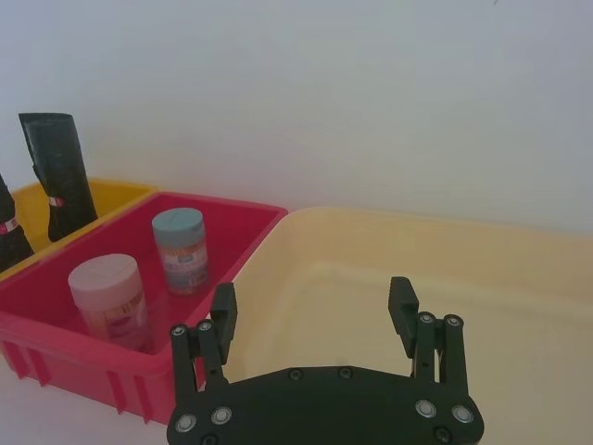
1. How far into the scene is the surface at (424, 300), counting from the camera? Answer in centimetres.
37.4 cm.
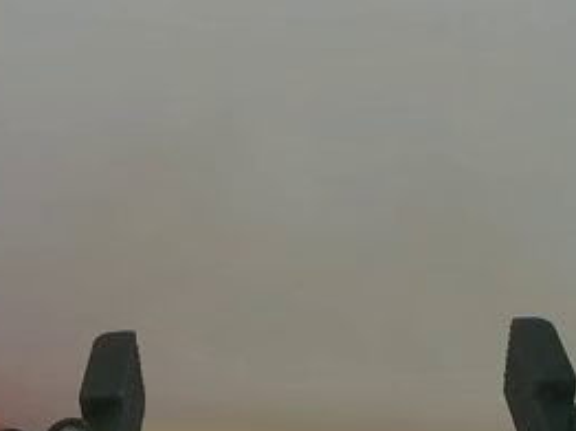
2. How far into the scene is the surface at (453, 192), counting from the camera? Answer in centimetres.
33.8 cm.
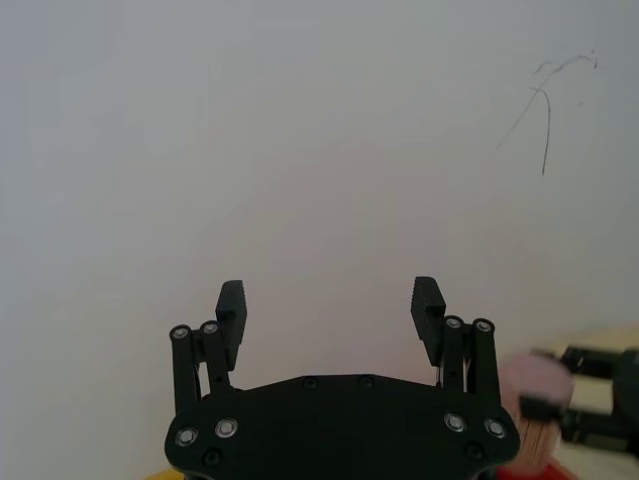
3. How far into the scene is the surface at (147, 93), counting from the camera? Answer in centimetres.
35.1 cm.
